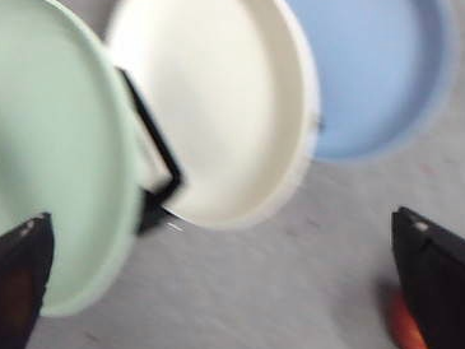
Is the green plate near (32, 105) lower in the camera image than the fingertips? No.
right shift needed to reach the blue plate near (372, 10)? yes
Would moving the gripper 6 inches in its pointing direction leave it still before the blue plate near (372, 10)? yes
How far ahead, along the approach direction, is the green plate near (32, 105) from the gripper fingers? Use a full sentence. Looking down the gripper's axis, the fingertips are behind the green plate near (32, 105) by 25.4 centimeters.
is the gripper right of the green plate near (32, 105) yes
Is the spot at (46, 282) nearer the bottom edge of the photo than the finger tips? Yes.
